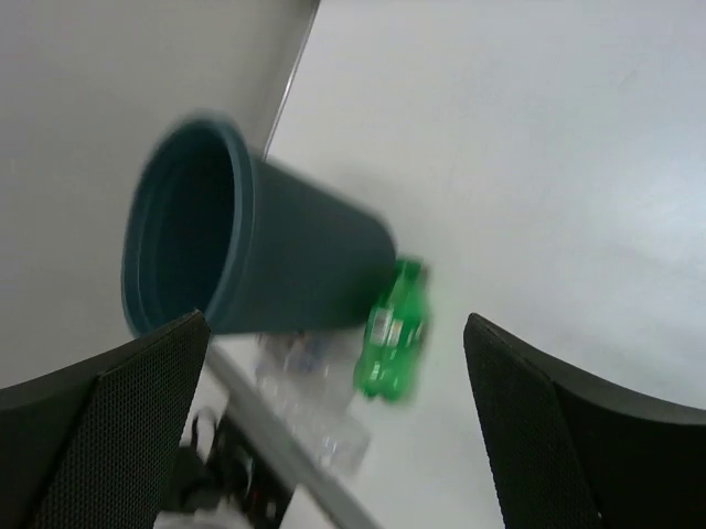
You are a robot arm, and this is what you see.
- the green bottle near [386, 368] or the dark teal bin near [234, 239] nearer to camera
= dark teal bin
